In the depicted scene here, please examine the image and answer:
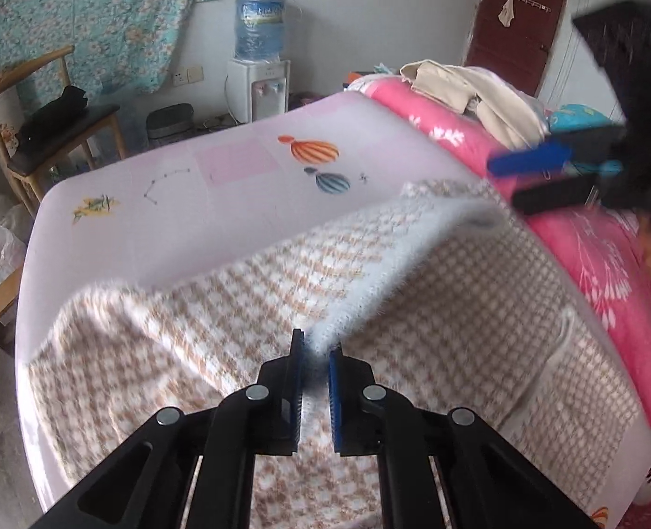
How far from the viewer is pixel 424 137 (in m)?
0.387

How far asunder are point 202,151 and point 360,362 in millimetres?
363

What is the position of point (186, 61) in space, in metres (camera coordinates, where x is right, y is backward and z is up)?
(-0.709, -1.094, 1.066)

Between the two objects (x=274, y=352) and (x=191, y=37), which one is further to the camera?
(x=191, y=37)

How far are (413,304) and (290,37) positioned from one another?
1762mm

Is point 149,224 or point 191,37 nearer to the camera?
point 149,224

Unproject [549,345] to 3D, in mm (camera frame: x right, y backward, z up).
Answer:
(181, -174, -64)

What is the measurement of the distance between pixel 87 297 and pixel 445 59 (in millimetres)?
2947

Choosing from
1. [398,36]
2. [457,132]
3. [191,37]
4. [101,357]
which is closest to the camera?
[101,357]

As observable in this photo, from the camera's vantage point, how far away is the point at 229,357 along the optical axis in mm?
141

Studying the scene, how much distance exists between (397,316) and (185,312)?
12.9cm

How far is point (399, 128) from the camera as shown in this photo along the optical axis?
15.43 inches

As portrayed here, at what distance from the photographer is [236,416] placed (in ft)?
0.212

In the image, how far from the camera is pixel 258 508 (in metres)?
0.102

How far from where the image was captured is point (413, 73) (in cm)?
50.7

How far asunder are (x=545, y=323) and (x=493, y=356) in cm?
7.1

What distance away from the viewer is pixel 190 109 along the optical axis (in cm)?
109.2

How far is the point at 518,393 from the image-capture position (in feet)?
0.484

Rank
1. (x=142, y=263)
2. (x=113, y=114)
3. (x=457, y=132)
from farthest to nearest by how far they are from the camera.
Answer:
(x=113, y=114), (x=457, y=132), (x=142, y=263)

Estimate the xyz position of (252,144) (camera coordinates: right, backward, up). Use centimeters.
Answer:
(-10.0, -36.6, 16.6)

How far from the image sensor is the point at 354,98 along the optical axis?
0.441 m

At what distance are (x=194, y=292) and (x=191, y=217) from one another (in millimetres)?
136

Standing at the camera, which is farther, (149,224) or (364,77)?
(364,77)
